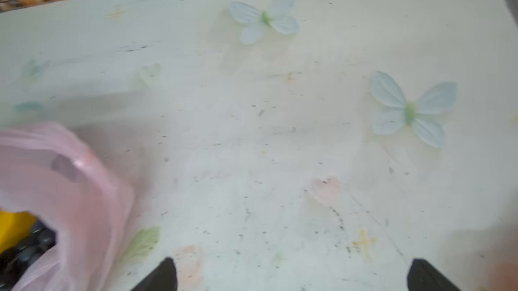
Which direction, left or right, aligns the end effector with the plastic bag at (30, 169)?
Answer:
Left.
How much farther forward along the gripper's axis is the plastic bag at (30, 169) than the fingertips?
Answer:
5.1 inches.
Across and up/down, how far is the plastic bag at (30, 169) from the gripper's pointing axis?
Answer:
9.4 inches left; 1.6 inches down.
